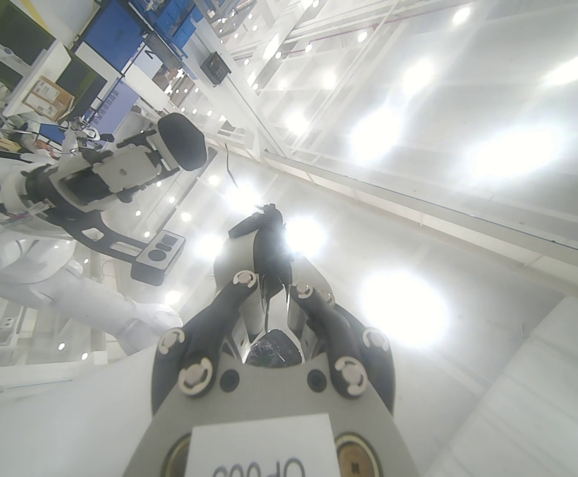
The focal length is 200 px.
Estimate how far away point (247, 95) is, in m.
3.216
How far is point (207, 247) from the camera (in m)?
4.932
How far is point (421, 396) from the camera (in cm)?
188.6
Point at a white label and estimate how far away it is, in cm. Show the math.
Location: (283, 446)
Opposite edges: (190, 445), (334, 445)
Apparent size = 334 − 190 = 144 px
Real size ≈ 3.7 cm
Distance from the camera = focal length × real size / apparent size = 200 × 3.7 / 144 = 5.1 cm
